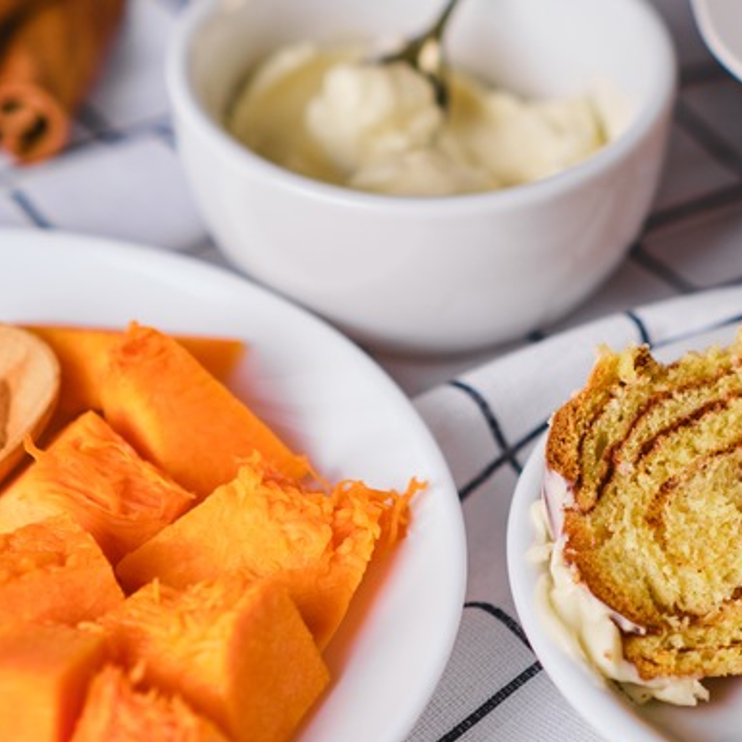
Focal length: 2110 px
### Where along the depth axis is the orange pumpkin chunk at (278, 540), counting from the camera in millimeters? Reply in plain English.
About 346 mm.

